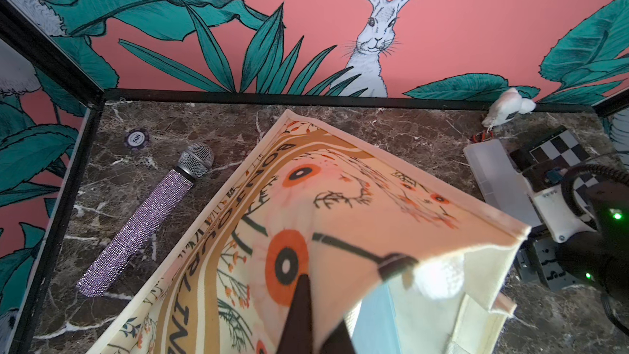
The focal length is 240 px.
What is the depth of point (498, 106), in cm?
50.2
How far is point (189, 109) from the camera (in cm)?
47.4
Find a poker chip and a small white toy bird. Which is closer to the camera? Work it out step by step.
Poker chip: pixel (137, 139), depth ≈ 43.8 cm
Small white toy bird: pixel (508, 110), depth ≈ 50.0 cm
Compare the depths: 43.8 < 50.0
Closer: poker chip
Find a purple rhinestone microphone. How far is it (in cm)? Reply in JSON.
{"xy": [146, 219], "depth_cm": 36.2}
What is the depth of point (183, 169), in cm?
38.9
